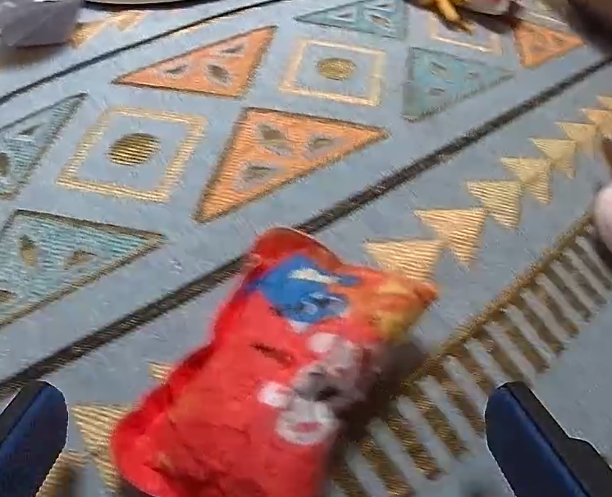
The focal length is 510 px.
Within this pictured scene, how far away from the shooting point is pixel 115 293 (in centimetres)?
14.7

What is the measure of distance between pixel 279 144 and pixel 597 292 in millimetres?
136

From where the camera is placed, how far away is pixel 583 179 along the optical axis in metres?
0.20

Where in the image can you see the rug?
(132, 143)

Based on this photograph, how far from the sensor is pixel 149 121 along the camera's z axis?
0.19 meters

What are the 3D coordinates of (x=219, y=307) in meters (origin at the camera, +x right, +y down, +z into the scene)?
(-0.026, 0.018, 0.149)

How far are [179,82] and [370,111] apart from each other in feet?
0.27

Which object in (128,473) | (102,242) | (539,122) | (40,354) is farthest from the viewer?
(539,122)

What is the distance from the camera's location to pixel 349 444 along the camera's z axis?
0.13 metres

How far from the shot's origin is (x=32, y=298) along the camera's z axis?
0.464ft

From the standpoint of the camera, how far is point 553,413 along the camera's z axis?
14.2 cm

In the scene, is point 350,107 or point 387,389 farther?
point 350,107

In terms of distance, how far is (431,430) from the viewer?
0.446 feet

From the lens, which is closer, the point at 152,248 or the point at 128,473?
the point at 128,473

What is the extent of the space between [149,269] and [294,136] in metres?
0.08

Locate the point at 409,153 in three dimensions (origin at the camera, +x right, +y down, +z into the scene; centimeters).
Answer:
(4.1, -3.7, 19.5)

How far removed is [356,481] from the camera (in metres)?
0.13

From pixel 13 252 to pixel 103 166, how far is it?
1.84 inches

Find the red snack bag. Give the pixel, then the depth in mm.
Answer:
(279,389), 110 mm
